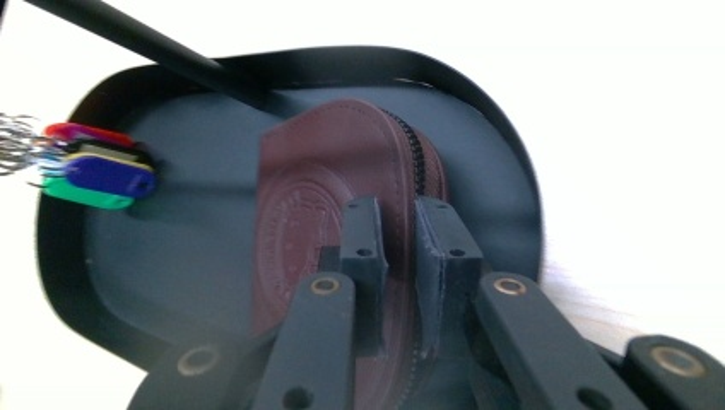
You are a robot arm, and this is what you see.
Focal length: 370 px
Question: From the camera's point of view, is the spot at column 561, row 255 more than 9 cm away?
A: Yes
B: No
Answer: A

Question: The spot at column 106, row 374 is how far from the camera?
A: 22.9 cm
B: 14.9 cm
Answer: A

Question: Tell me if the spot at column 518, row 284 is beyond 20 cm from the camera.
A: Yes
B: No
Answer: B

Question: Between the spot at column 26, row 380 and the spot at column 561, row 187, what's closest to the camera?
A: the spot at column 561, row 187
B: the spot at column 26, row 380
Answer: A

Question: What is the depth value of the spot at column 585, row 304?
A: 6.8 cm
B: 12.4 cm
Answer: B

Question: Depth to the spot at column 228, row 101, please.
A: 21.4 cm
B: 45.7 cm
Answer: A

